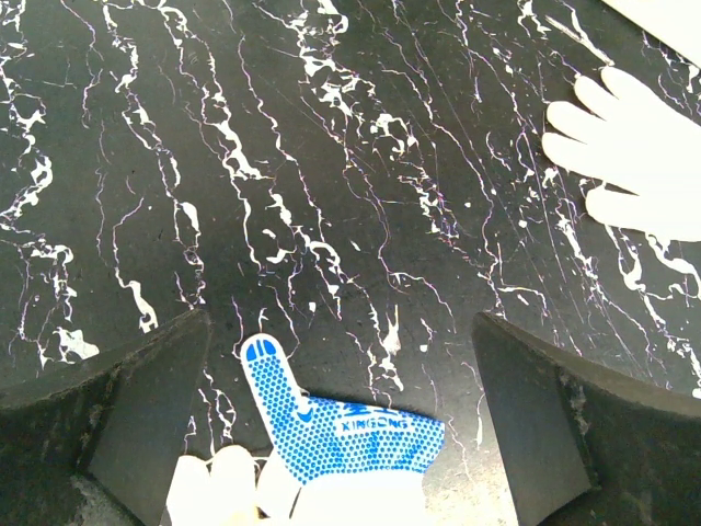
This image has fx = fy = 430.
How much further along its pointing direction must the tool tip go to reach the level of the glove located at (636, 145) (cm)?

25 centimeters

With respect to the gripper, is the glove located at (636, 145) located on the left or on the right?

Right

